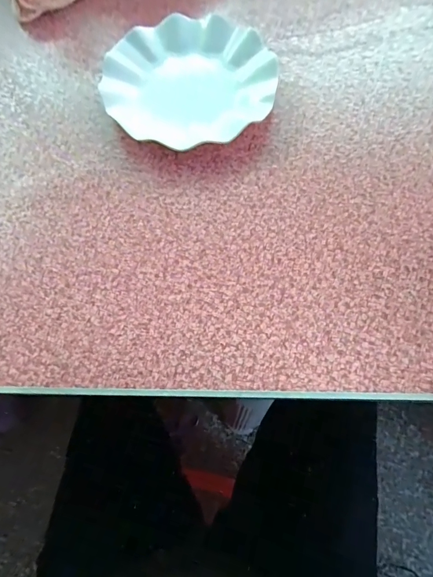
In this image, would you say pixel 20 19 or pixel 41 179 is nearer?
pixel 41 179

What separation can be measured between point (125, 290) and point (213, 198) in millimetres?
123

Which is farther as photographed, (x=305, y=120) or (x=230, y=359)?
(x=305, y=120)

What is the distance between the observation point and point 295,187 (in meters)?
0.361

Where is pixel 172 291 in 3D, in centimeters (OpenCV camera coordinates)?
(-3.9, 0.3, 32.5)

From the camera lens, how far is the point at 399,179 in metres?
0.361

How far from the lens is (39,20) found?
1.487 ft

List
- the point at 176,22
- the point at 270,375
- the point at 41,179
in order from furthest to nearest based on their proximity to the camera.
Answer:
the point at 176,22, the point at 41,179, the point at 270,375

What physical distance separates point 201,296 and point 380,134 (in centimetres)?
25.5

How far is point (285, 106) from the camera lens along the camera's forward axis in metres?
0.395

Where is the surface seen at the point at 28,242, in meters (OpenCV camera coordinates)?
(-0.178, -0.043, 0.348)

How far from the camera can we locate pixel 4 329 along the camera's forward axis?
319 millimetres

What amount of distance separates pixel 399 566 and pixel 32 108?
1.129m

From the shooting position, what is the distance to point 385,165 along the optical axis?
1.204ft

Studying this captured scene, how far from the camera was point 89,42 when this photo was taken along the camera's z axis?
44.2 cm

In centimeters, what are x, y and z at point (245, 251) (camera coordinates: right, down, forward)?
(2.7, -3.4, 33.8)

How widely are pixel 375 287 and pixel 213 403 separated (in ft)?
2.488

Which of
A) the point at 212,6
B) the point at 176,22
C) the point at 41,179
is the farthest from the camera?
the point at 212,6

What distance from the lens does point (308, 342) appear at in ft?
1.002

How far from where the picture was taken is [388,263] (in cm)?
32.8

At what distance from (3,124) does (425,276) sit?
455mm

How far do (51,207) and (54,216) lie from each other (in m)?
0.011

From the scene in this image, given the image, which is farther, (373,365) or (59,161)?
(59,161)
